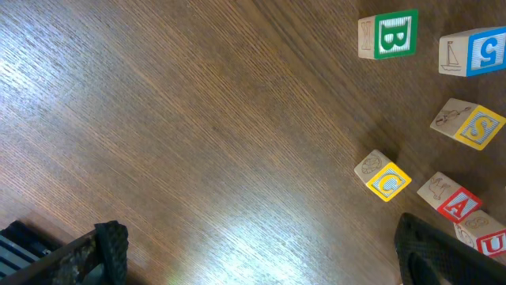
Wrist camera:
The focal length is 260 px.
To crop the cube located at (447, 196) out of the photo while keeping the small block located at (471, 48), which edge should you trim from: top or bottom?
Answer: bottom
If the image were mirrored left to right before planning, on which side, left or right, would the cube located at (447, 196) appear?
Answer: left
